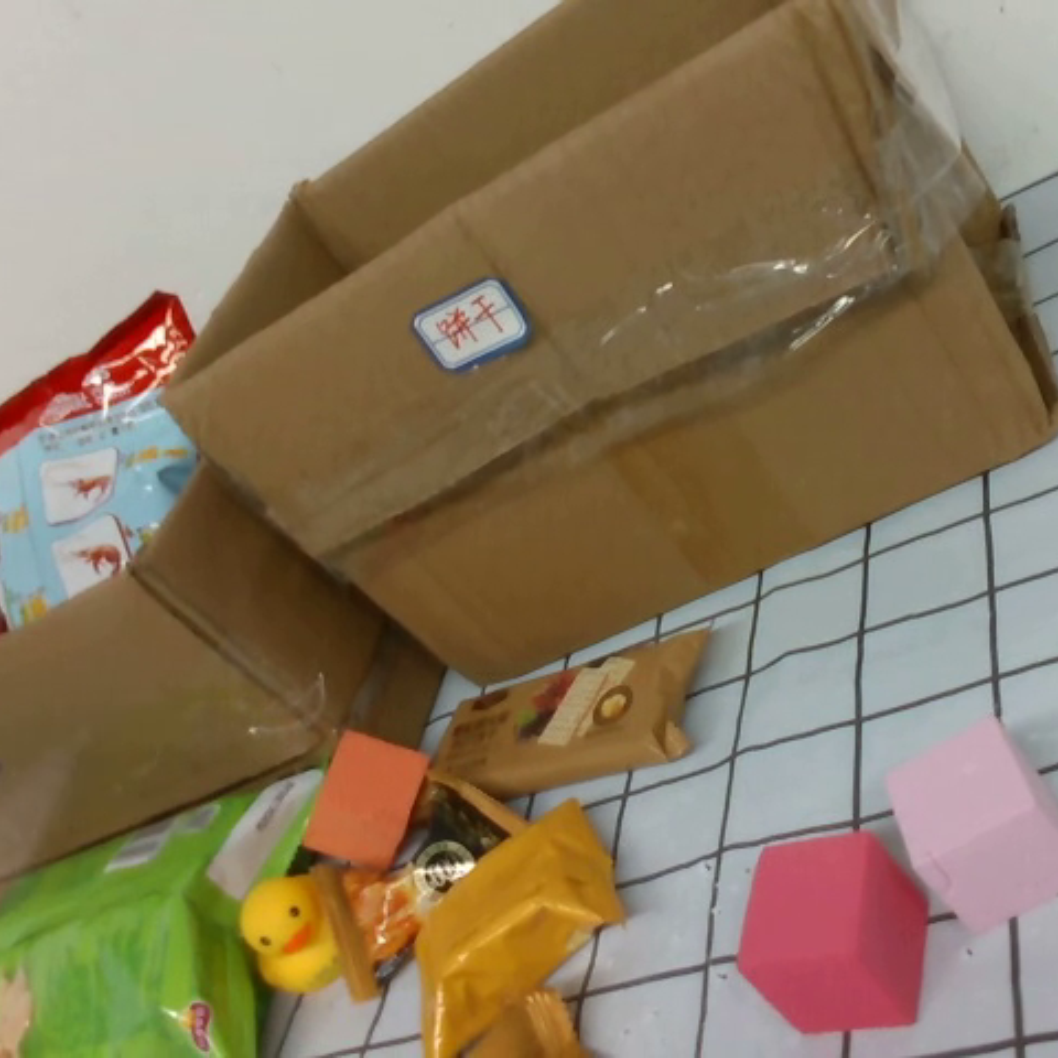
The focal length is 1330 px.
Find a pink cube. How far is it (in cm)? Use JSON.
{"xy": [984, 823], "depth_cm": 34.2}
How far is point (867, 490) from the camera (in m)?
0.498
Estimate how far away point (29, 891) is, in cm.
56.6
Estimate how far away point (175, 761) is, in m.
0.560
